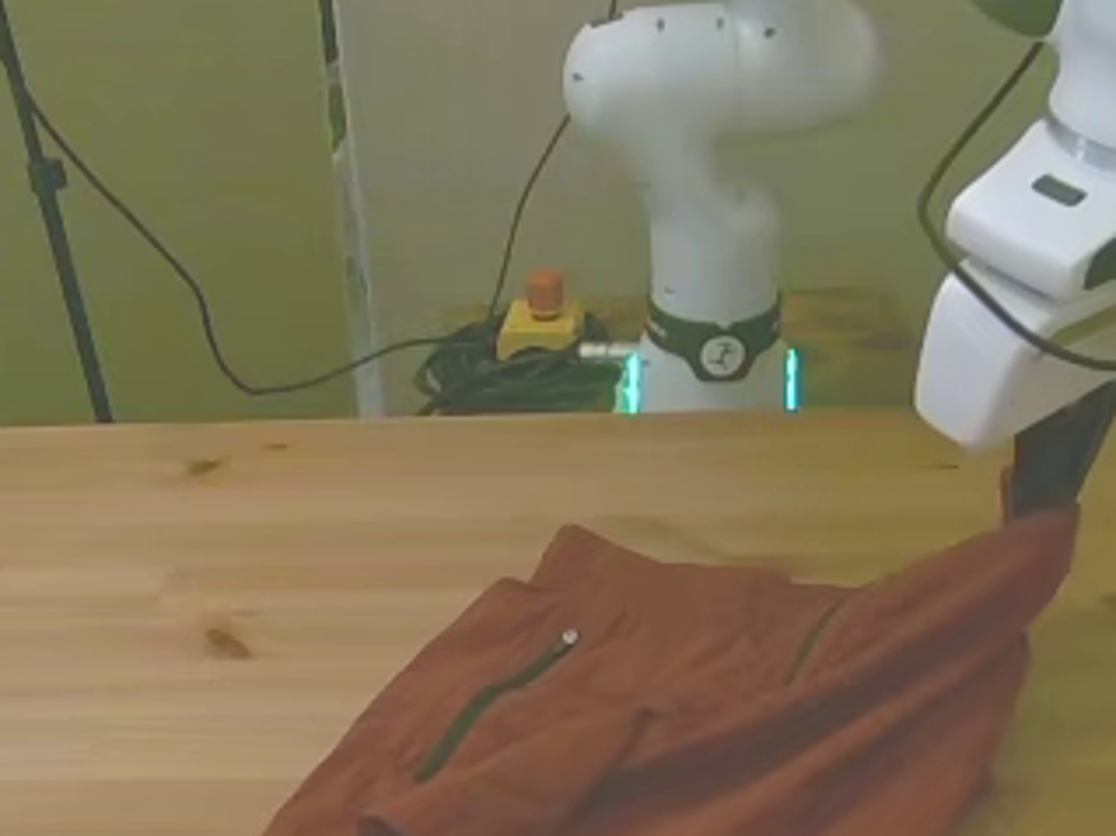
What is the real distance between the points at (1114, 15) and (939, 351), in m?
0.14
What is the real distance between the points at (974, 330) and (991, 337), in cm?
0.8
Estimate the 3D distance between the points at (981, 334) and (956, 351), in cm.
1.4
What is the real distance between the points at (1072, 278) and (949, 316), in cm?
5.4
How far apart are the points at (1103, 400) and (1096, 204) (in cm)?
13.7
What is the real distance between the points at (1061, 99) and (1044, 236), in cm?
6.2
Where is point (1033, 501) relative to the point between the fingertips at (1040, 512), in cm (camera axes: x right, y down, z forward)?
-0.8, -0.5, -1.3
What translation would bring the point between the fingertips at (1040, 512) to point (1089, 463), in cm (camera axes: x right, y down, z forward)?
1.4, -2.4, -2.6
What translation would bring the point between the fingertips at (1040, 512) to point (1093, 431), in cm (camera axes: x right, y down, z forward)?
0.9, -3.8, -4.3
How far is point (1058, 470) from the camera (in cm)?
65.8
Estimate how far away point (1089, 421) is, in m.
0.65
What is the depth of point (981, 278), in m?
0.56
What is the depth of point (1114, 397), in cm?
64.9
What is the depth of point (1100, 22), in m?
0.52
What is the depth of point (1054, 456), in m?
0.65
